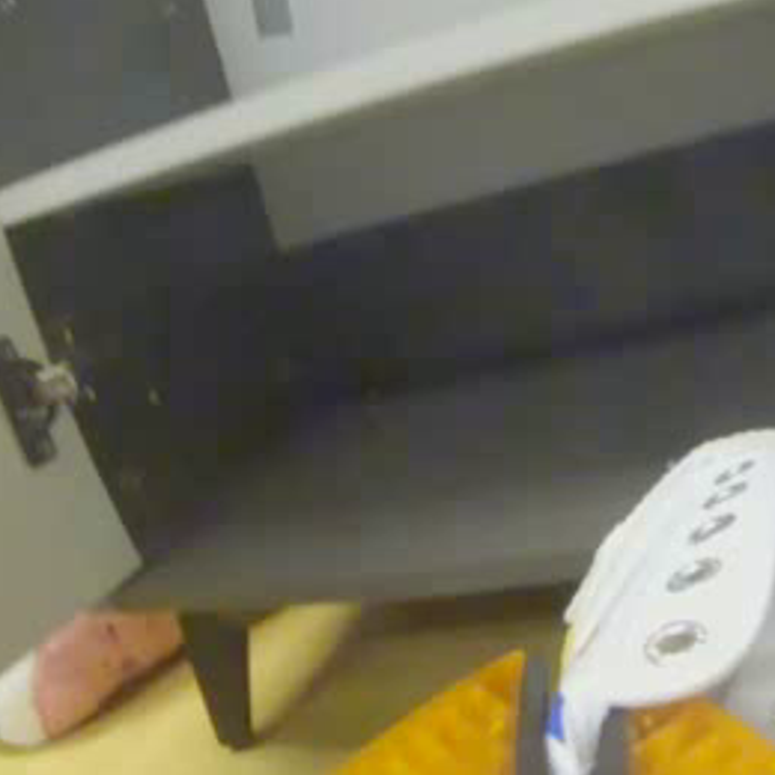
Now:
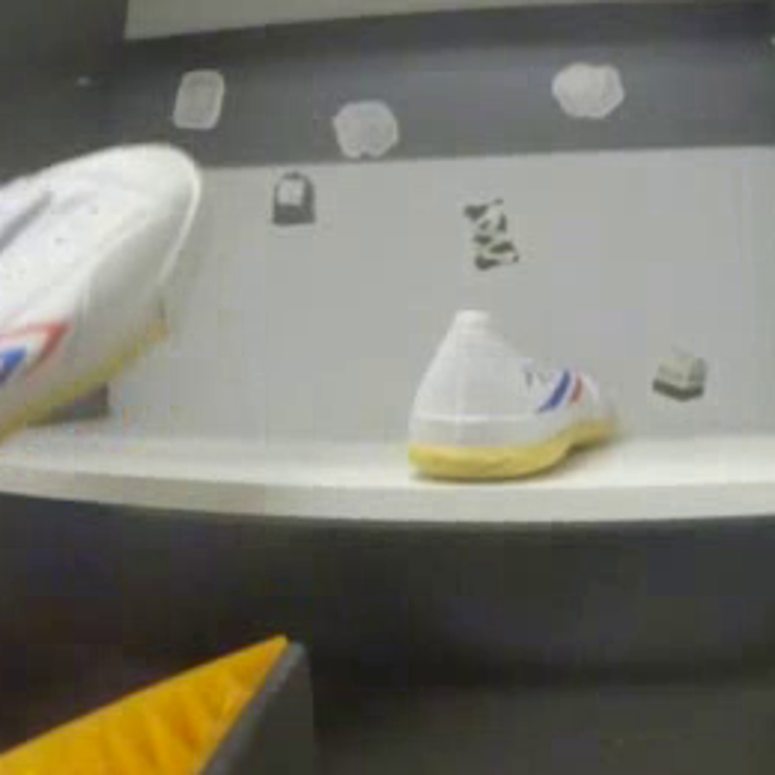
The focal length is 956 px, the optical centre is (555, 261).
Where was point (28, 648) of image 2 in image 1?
[224, 404]
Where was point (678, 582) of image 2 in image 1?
out of view
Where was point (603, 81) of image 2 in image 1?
out of view
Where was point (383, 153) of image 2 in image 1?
out of view
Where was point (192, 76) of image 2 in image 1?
out of view
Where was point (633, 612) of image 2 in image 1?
out of view
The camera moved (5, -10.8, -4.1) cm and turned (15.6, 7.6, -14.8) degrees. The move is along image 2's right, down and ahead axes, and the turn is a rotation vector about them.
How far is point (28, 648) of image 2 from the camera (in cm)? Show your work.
Match in image 1: (224, 404)
Lens distortion: too large to triangulate
Estimated depth: about 48.5 cm
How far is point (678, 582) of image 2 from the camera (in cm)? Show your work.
Match in image 1: out of view, so can't triangulate
Estimated depth: about 59.4 cm
